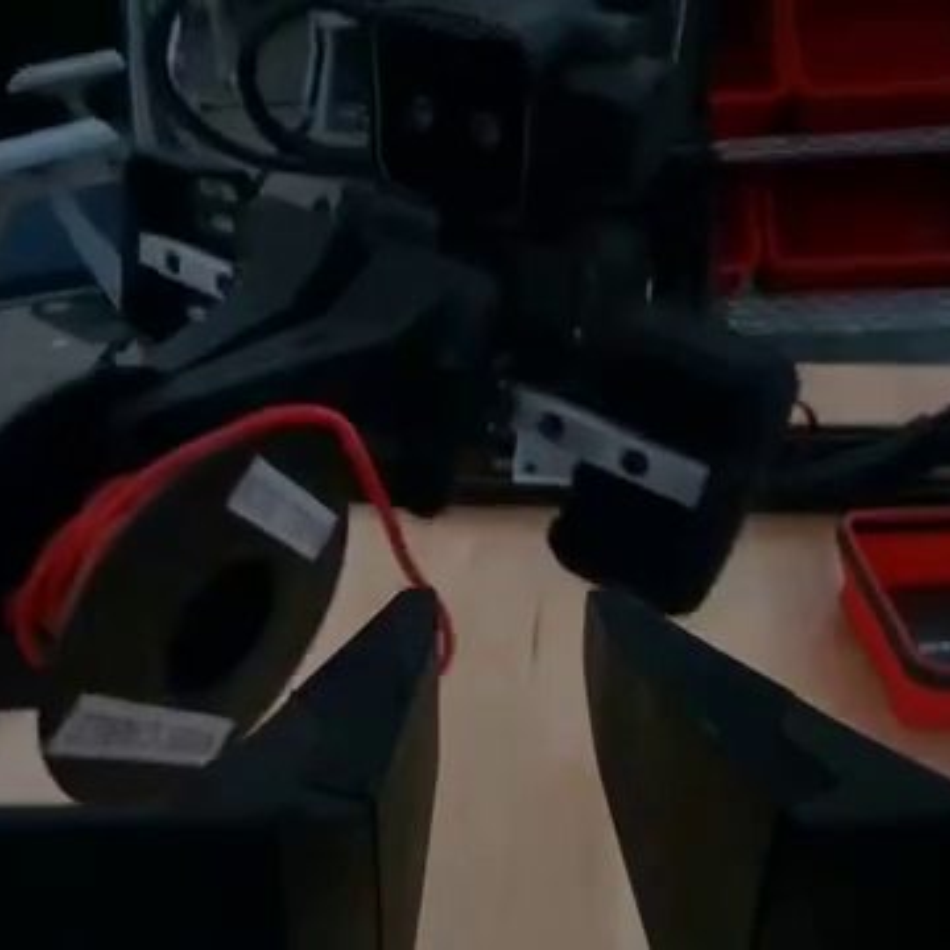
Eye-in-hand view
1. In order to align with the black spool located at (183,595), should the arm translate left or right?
Left.
